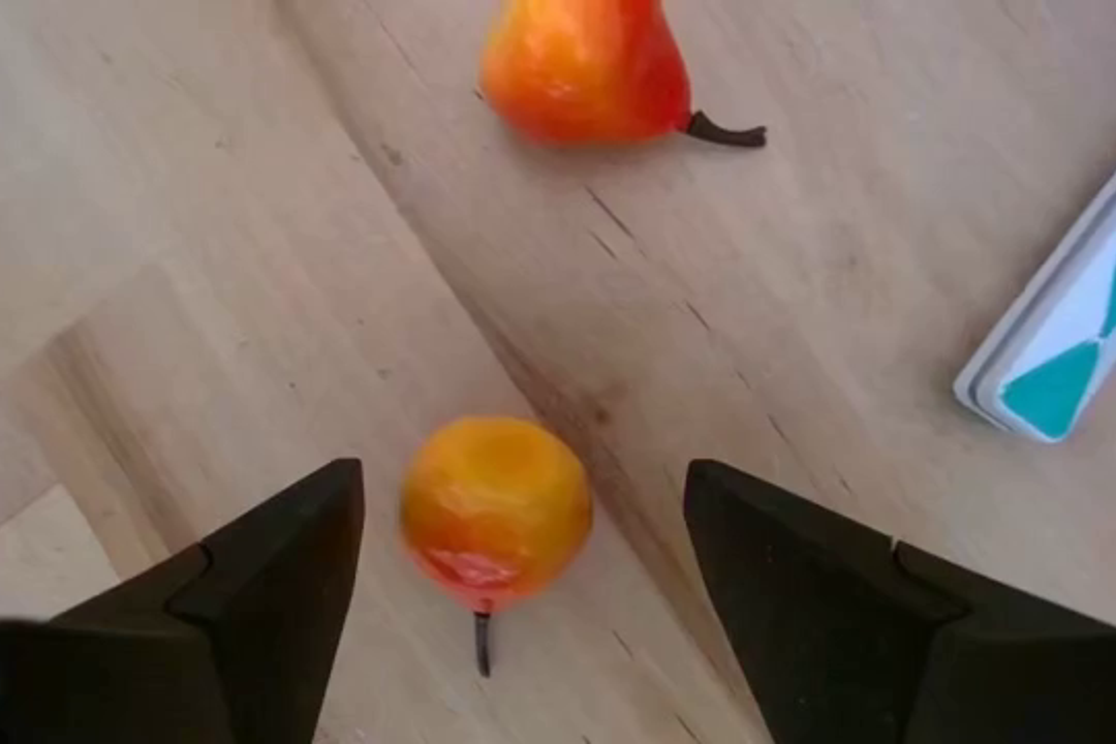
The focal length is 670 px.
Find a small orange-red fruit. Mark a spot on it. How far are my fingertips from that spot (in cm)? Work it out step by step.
Where the fingertips would meet: at (530, 495), depth ≈ 11.0 cm
Small orange-red fruit: at (497, 511), depth ≈ 10.1 cm
Forward = object depth - fingertip depth = 10.1 - 11.0 = -0.9 cm
Right of the fingertips ≈ -0.6 cm
Down from the fingertips ≈ 0.1 cm
Distance = √(forward² + right² + down²) = √((-0.9)² + (-0.6)² + 0.1²) = 1.1 cm
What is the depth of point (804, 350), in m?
0.113
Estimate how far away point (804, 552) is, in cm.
7.5
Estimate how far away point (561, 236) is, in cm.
12.0
